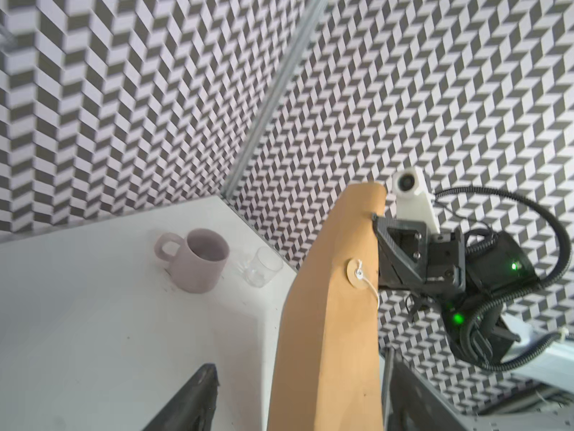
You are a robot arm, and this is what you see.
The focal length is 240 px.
The camera sees the spot at pixel (x=310, y=232) at a depth of 740 mm.
Along the camera's viewing axis, the spot at pixel (x=9, y=38) is 283 mm out.
The depth of the spot at pixel (x=182, y=22) exceeds that of the spot at pixel (x=417, y=267) by 168 mm.
